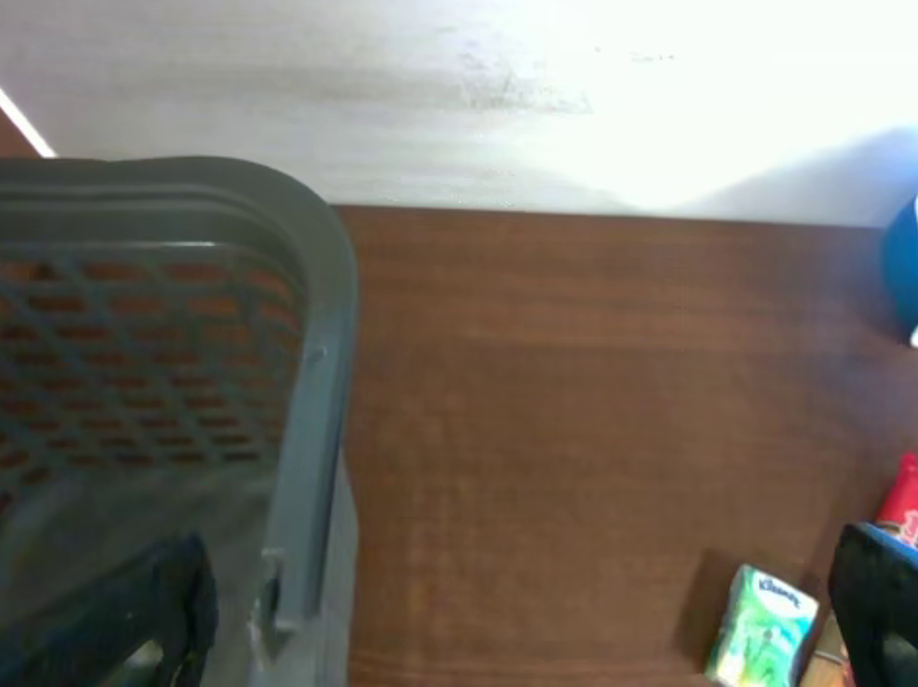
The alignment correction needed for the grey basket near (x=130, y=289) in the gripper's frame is 0.175 meters to the left and 0.029 meters down.
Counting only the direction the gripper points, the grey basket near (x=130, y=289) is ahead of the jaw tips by 0.186 meters.
